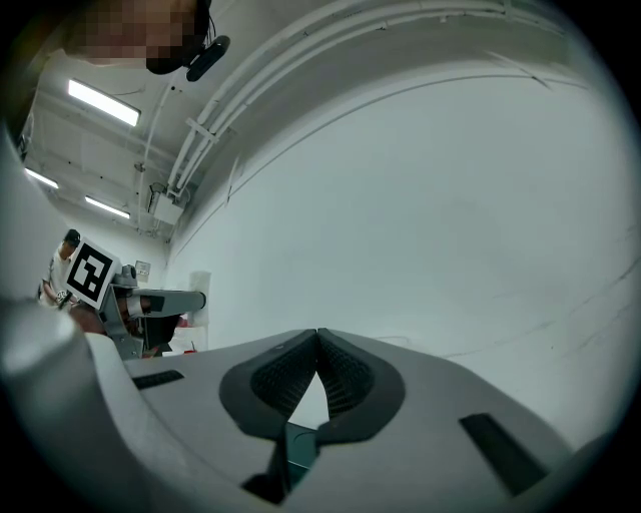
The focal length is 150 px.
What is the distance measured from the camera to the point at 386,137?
1.627 feet

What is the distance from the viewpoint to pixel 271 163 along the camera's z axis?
0.950 m

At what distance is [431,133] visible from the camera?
39.1 centimetres

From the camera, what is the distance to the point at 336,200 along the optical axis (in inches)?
21.56

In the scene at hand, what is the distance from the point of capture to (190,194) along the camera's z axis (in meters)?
2.456

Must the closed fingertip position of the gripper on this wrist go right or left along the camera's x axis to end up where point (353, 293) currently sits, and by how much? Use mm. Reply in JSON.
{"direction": "right", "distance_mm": 104}

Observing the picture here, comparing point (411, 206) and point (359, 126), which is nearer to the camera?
point (411, 206)

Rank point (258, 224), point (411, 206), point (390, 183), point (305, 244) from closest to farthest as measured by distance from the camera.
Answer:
point (411, 206), point (390, 183), point (305, 244), point (258, 224)

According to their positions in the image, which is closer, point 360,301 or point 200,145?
point 360,301

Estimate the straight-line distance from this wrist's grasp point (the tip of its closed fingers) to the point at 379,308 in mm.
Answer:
324

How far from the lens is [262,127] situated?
1.487 metres

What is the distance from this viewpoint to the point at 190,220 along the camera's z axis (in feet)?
7.422

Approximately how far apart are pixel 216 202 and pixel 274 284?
56.47 inches

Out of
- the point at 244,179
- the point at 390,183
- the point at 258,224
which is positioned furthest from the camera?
the point at 244,179

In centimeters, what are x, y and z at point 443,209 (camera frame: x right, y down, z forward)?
(33.7, -11.7, 33.6)

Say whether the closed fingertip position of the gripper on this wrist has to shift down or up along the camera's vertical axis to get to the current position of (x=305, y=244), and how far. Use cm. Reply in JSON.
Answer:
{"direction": "up", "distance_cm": 8.3}

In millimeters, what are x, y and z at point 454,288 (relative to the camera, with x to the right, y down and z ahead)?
(317, 83, 282)

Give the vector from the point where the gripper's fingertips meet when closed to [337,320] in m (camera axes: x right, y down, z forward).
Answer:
(0.059, 0.147, 0.317)

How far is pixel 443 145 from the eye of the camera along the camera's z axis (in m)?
0.361

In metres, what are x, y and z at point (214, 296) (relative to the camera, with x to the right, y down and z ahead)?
(-0.737, 0.306, 0.920)

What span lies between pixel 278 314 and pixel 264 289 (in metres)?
0.140

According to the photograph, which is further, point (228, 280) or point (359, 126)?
point (228, 280)

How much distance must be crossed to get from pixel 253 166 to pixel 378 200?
1.132 metres

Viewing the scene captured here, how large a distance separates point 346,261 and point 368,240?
91mm

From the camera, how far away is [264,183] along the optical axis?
91.1 centimetres

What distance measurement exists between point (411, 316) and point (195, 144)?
2418 mm

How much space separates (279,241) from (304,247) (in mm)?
155
